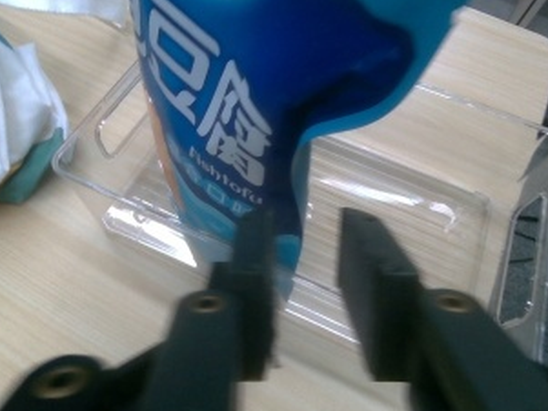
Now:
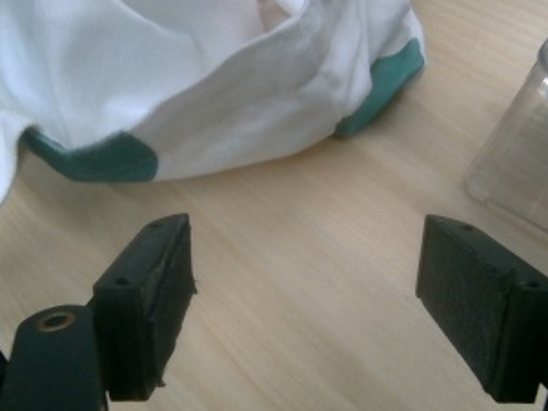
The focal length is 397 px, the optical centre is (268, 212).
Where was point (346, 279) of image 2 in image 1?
[11, 308]
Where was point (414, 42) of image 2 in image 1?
[59, 130]
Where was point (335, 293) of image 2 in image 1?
[1, 320]
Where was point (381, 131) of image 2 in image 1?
[49, 194]
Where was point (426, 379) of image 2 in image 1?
hidden
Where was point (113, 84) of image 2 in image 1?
out of view
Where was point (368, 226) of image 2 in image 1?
[31, 266]
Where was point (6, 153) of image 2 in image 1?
out of view
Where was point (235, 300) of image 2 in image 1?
out of view
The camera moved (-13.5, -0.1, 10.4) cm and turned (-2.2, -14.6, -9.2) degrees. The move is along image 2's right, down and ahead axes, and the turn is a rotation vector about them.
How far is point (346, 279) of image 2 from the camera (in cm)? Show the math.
Same point in image 1: (11, 308)
Lens distortion: small
Without the rotation = (11, 308) rotated by (2.2, 14.6, 9.2) degrees = (128, 252)
Parallax in x = 128 - 346 = -218 px
Pixels from centre = 128 - 268 = -140 px
Depth = (focal length * move right - pixels from centre * move ahead) / parallax = (397 * (-13.5) - (-140) * 10.4) / (-218) = (-5359.5 - (-1456)) / (-218) = -3903.5 / (-218) = 17.9 cm
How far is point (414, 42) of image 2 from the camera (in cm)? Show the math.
Same point in image 1: (59, 130)
Lens distortion: small
Without the rotation = (59, 130) rotated by (2.2, 14.6, 9.2) degrees = (189, 100)
Parallax in x = 189 - 414 = -225 px
Pixels from centre = 189 - 268 = -79 px
Depth = (focal length * move right - pixels from centre * move ahead) / parallax = (397 * (-13.5) - (-79) * 10.4) / (-225) = (-5359.5 - (-821.6)) / (-225) = -4537.9 / (-225) = 20.2 cm
